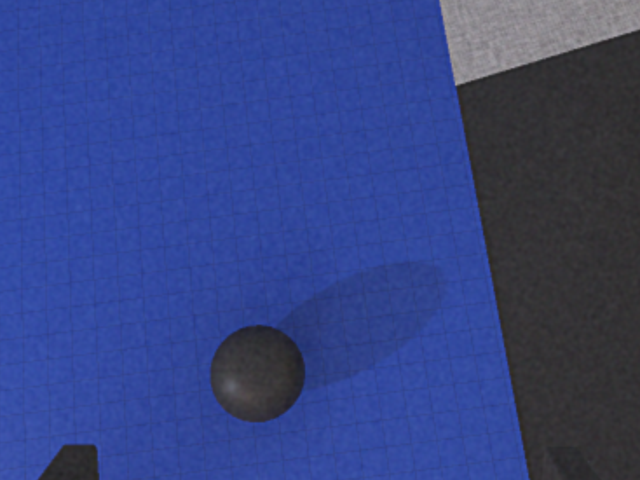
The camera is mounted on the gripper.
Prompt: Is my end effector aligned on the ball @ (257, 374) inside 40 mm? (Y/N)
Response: N

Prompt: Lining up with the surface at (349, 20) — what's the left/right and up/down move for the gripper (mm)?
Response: 19 mm right and 133 mm up

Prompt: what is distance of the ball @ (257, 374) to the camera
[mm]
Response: 351 mm

